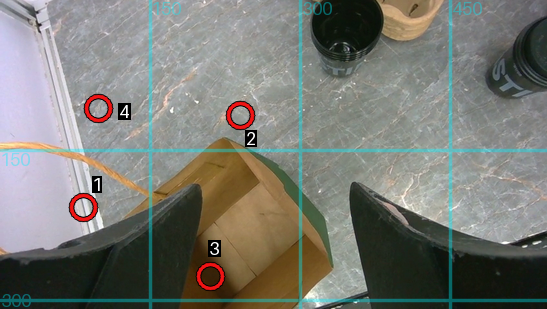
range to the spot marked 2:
466 mm.
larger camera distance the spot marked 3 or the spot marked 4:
The spot marked 4.
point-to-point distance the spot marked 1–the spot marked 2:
343 mm.
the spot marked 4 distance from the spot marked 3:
362 mm.
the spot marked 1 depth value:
513 mm.
